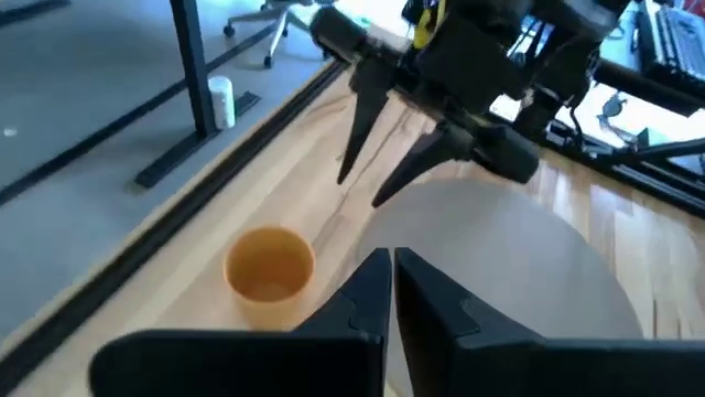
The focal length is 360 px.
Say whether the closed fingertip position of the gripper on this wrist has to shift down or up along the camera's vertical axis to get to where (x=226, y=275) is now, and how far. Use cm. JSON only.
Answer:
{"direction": "down", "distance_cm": 4.2}

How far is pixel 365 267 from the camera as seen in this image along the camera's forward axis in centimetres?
8.9

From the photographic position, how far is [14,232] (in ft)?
4.01

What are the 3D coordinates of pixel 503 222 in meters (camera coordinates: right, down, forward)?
(0.221, 0.029, 0.529)

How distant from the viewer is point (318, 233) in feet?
1.51

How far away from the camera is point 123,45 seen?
194.8 cm

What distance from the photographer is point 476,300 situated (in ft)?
0.23

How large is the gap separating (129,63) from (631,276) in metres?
2.26

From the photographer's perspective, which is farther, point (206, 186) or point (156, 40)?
point (156, 40)

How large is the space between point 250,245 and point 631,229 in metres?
0.59

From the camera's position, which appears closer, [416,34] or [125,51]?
[416,34]

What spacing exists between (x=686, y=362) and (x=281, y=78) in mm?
2155

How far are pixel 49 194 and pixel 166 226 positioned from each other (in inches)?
51.72

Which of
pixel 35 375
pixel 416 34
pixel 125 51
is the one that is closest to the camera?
pixel 416 34

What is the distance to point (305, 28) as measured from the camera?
2240 mm

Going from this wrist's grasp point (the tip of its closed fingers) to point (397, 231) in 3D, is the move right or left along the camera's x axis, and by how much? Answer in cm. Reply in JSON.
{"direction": "right", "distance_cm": 4.6}

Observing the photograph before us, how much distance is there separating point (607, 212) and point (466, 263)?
30.1 cm

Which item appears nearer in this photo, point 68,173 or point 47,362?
point 47,362

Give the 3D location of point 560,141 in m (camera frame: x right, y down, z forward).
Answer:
(0.378, -0.112, 0.654)

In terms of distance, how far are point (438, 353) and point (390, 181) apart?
0.691ft

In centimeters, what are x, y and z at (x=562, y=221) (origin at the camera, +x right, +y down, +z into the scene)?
(32.3, 2.9, 55.3)

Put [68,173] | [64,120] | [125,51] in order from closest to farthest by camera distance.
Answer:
[68,173], [64,120], [125,51]

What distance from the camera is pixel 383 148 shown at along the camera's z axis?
1.903 feet

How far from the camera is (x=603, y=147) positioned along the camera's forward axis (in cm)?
64.7

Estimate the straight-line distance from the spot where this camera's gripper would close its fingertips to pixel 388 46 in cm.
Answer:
17.2

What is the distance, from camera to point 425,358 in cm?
7.0

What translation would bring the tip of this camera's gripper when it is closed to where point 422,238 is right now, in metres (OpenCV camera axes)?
(0.080, 0.030, 0.373)
